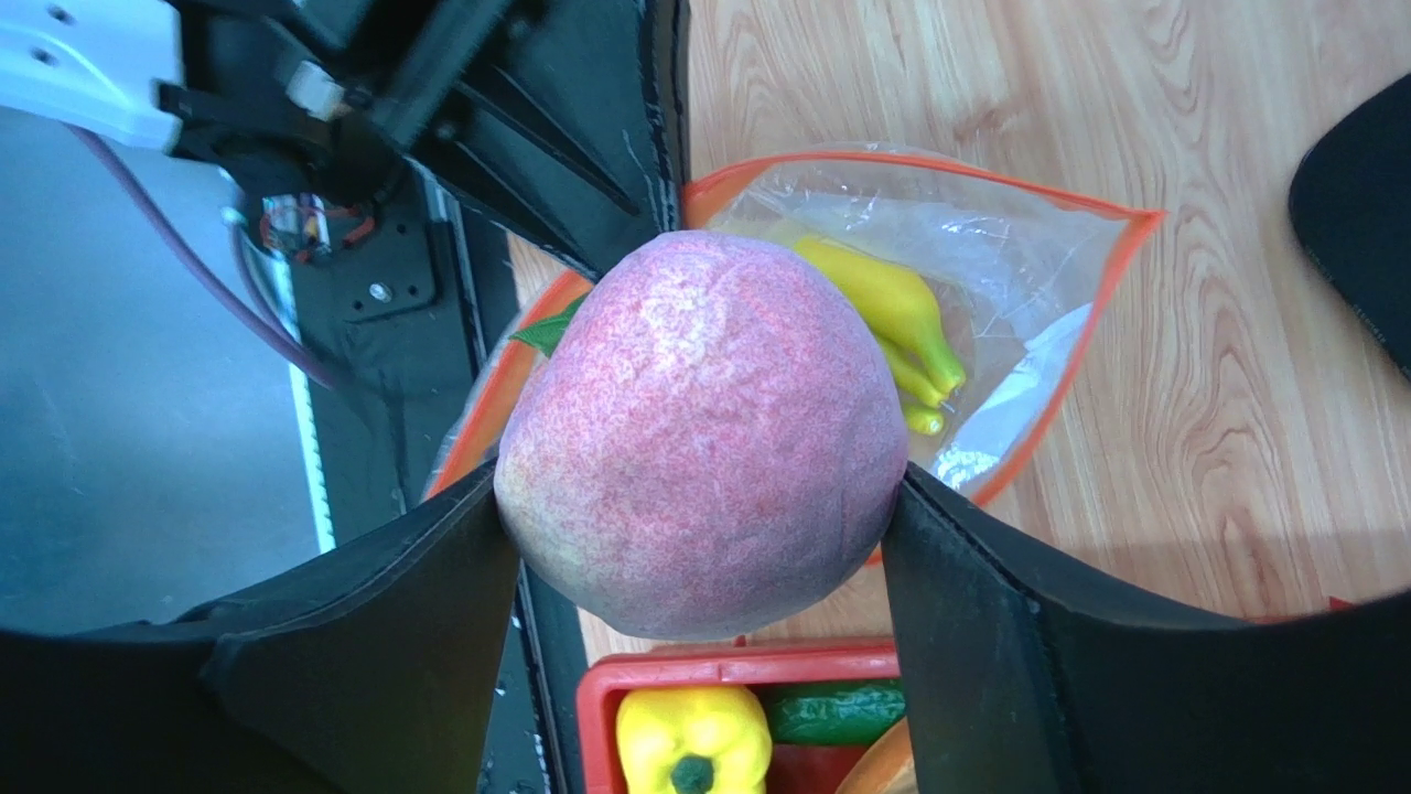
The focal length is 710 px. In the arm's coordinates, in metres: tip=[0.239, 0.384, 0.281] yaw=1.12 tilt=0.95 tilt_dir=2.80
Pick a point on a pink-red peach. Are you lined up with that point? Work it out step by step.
Pink-red peach: pixel (704, 439)
Going straight down, the gripper lands at: (693, 476)
Error right in the picture ≈ 0.009 m
Error up in the picture ≈ 0.007 m
Picture right, in the arm's axes = (cos(yaw), sin(yaw)) = (cos(1.12), sin(1.12)) = (0.436, 0.900)
Picture up, in the arm's axes = (-sin(yaw), cos(yaw)) = (-0.900, 0.436)
Move = error right × picture right + error up × picture up = 0.009 × (0.436, 0.900) + 0.007 × (-0.900, 0.436) = (-0.002, 0.011) m
Goal = tip + move = (0.239, 0.384) + (-0.002, 0.011) = (0.237, 0.395) m
Distance to move = √((-0.002)² + 0.011²) = 0.011 m
Lined up (within 0.02 m)? 0.011 < 0.02, so yes
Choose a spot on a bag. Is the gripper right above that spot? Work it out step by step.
Bag: pixel (993, 216)
Going straight down, the gripper lands at: (693, 476)
Error right in the picture ≈ 0.121 m
Error up in the picture ≈ 0.125 m
Picture right, in the arm's axes = (cos(yaw), sin(yaw)) = (cos(1.12), sin(1.12)) = (0.436, 0.900)
Picture up, in the arm's axes = (-sin(yaw), cos(yaw)) = (-0.900, 0.436)
Move = error right × picture right + error up × picture up = 0.121 × (0.436, 0.900) + 0.125 × (-0.900, 0.436) = (-0.060, 0.163) m
Goal = tip + move = (0.239, 0.384) + (-0.060, 0.163) = (0.179, 0.547) m
Distance to move = √((-0.060)² + 0.163²) = 0.174 m
Lined up (within 0.02 m)? 0.174 ≥ 0.02, so no
